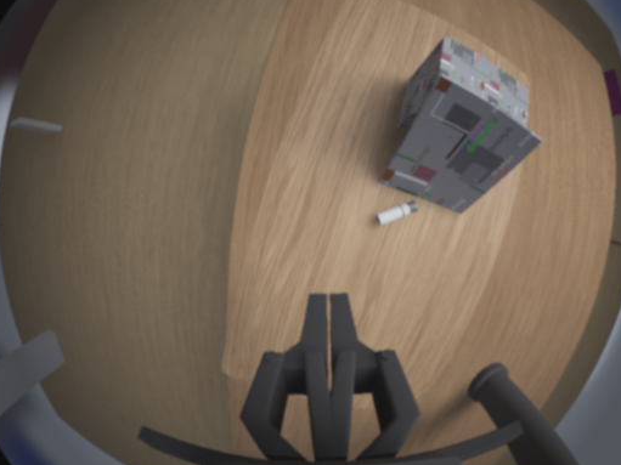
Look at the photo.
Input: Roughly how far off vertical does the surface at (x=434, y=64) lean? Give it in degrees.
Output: 0
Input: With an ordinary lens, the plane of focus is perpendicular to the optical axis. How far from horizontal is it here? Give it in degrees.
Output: 8
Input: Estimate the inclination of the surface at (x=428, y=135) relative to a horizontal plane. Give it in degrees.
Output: 56
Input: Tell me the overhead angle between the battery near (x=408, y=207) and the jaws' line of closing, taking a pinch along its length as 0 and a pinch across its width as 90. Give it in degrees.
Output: 20
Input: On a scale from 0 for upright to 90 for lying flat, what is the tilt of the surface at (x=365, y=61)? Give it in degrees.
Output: 90
